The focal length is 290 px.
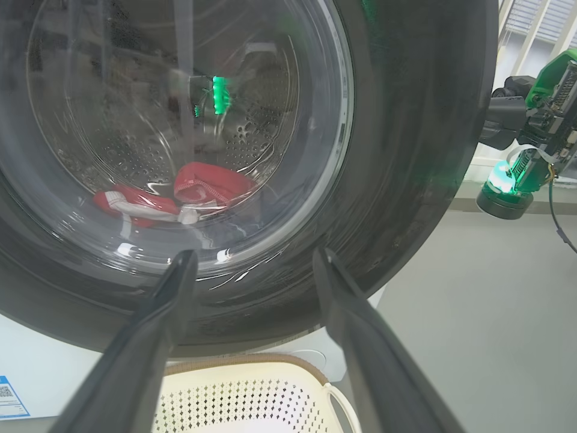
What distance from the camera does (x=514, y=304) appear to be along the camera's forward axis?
36.47 inches

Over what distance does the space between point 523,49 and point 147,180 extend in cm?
173.4

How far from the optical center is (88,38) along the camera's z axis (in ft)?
0.834

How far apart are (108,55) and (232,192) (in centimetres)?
20.0

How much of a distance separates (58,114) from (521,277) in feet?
4.437

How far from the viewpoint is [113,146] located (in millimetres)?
325

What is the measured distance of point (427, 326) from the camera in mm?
770

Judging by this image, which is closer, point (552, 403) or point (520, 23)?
point (552, 403)

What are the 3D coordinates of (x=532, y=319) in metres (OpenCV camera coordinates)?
(0.703, 0.298, 0.874)

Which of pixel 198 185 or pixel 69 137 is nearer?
pixel 69 137

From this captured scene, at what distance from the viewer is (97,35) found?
0.839 feet

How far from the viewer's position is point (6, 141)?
23.3 centimetres

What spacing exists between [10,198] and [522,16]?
183.7cm

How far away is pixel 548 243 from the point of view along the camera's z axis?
136.8 centimetres

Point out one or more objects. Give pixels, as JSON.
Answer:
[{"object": "steel drum", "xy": [260, 133]}]

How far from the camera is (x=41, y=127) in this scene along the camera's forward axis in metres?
0.266

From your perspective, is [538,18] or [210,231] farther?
[538,18]

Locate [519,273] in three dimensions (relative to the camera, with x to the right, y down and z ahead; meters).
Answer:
(0.824, 0.205, 1.098)
